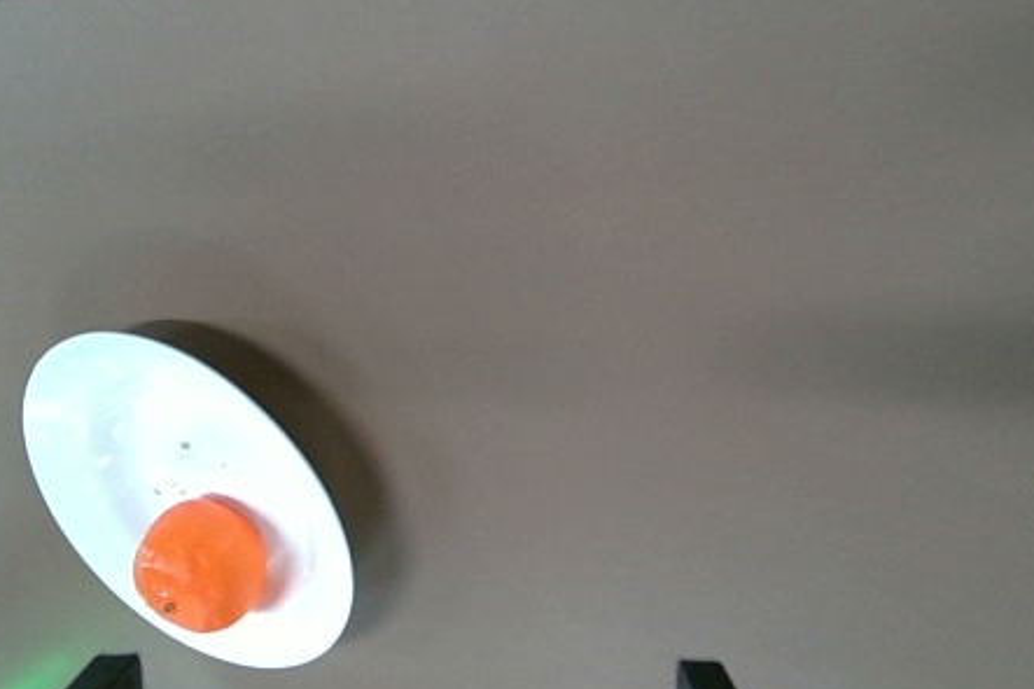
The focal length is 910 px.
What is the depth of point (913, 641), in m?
0.377
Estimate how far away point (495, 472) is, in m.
0.433
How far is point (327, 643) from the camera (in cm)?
49.5
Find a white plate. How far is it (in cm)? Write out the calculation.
Pixel: (136, 430)
Endpoints: (45, 358), (329, 643)
Size in the image = sqrt((329 - 45)^2 + (643 - 358)^2) = 402 px
Real size: about 21.9 cm
Depth = focal length * real size / size in the image = 910 * 21.9 / 402 = 49.6 cm
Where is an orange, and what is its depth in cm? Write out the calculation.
Pixel: (199, 559)
Endpoints: (156, 611), (248, 519)
Size in the image = sqrt((248 - 156)^2 + (611 - 519)^2) = 130 px
Real size: about 7.0 cm
Depth = focal length * real size / size in the image = 910 * 7.0 / 130 = 49.0 cm
